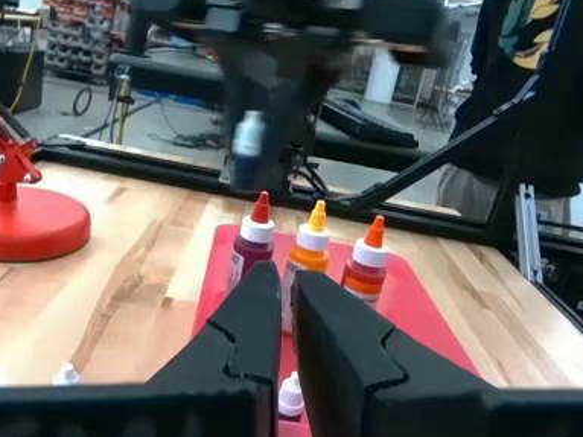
Going by the photo, to move the red tray at (405, 306) to where the orange-yellow bottle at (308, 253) is, would you go right or left?
left

Does the gripper undershoot the orange-yellow bottle with its fingertips when it advances 44 cm in its pointing direction?
no

Is a 50 cm forward movement of the gripper going to overshoot the red tray at (405, 306) with the fingertips?
yes

As seen in this image, should the gripper go down or up to get clear of the red tray at (405, 306)?
up

